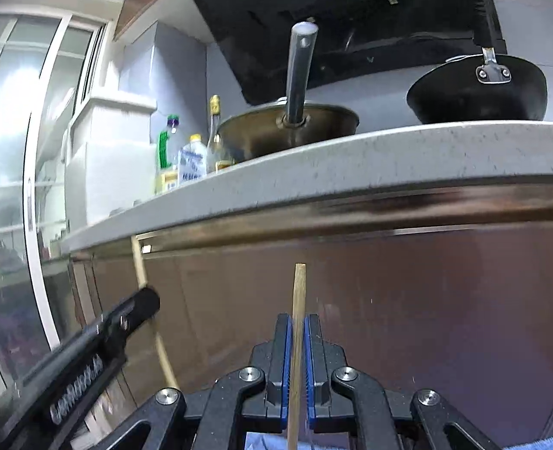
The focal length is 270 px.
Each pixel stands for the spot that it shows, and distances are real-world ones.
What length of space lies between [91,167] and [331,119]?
0.549 m

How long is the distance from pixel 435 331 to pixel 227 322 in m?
0.227

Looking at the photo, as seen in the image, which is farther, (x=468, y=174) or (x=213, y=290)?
(x=213, y=290)

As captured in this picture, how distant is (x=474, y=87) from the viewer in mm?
286

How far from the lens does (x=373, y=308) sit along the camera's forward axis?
212 mm

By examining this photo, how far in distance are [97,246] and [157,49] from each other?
30.94 inches

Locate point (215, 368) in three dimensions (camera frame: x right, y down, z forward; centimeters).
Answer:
(-8.8, 19.4, 31.9)

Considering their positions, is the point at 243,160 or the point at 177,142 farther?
the point at 177,142

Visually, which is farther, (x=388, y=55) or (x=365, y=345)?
(x=388, y=55)

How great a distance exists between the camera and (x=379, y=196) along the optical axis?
0.201 m

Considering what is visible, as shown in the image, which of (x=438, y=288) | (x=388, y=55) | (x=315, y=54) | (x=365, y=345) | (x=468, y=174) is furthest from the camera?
(x=315, y=54)

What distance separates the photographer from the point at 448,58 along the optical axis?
553 millimetres

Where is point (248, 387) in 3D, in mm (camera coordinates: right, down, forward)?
(-9, 48, 68)

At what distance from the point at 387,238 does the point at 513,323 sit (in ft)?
0.471

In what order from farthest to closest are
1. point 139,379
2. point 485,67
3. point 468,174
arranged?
point 139,379 → point 485,67 → point 468,174

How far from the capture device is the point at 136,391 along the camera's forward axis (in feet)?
1.595

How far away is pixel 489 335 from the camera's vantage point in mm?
159

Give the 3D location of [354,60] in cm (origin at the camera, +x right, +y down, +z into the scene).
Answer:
(22.2, -50.9, 67.5)

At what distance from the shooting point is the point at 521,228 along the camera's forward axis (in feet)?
0.471

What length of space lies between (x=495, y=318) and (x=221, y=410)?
0.737ft

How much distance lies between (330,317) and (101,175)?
1.978ft

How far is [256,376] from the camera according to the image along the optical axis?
0.238 ft

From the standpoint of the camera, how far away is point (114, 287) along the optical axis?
1.482 ft
